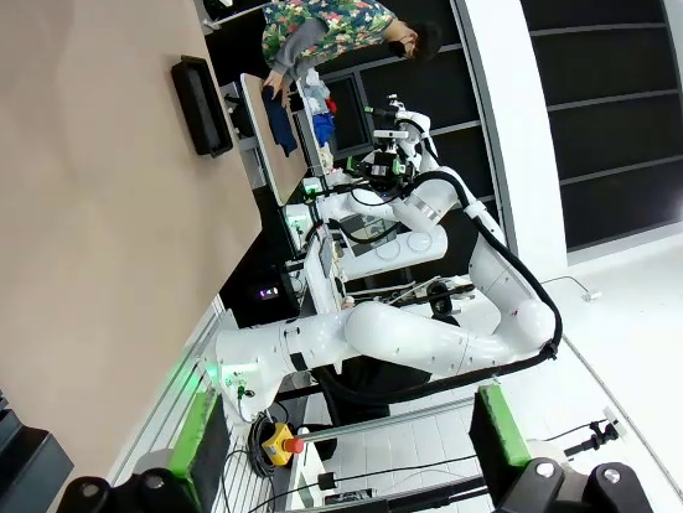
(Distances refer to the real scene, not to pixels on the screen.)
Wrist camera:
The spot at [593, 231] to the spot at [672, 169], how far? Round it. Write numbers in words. one hundred forty-seven centimetres
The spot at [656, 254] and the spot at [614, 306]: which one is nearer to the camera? the spot at [614, 306]
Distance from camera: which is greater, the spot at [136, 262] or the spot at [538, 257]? the spot at [538, 257]
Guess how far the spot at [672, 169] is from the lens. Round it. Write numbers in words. four hundred fifty-four centimetres
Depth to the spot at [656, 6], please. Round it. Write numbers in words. three hundred ninety-one centimetres
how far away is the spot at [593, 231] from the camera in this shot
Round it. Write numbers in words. four hundred seventy-nine centimetres
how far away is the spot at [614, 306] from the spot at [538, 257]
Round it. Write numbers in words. one hundred ten centimetres
